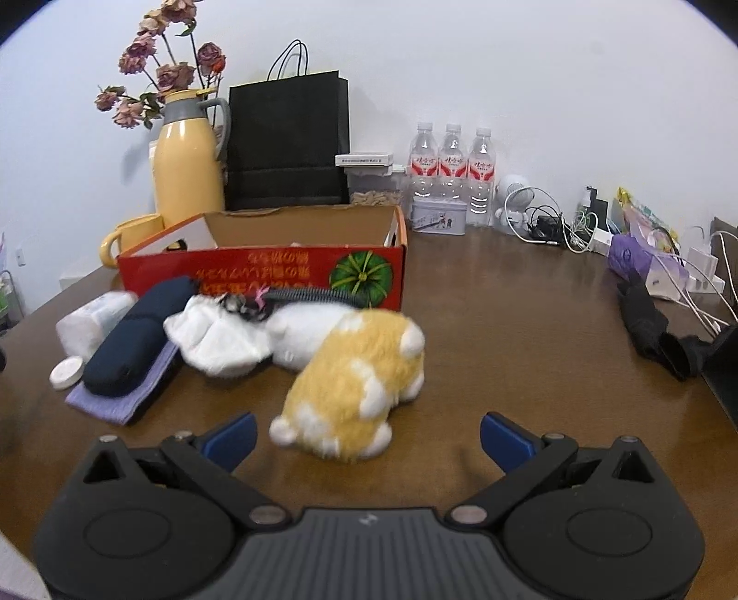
**Which is farther from the spot the photo was taken from, point (221, 436) or point (118, 176)? Tell me briefly.**
Point (118, 176) lies farther out.

**Could you check if point (251, 434) is closer to the camera than 7 cm?**
no

**what depth is point (351, 586) at
Tell me briefly.**
Depth: 3.9 cm.

**How far is point (306, 322) from me, looking through this camera? Tell me briefly.**
22.9 cm.

**What's the depth of point (193, 134) in this frame? Tell me briefly.**
I'd say 49.4 cm.

